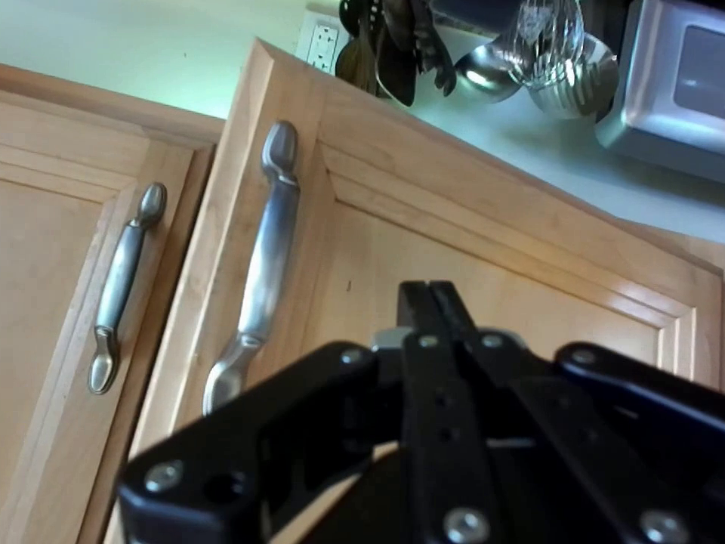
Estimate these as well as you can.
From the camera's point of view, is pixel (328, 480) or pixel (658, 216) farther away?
My answer is pixel (658, 216).
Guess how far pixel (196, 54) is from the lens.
Maybe 72.5 centimeters.
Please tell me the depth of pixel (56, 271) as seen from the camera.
I'd say 32.4 centimeters.
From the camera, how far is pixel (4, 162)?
Around 32.8 centimeters.
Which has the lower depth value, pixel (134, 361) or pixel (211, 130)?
That's pixel (134, 361).
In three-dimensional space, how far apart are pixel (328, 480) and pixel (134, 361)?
Around 23.0 centimeters.
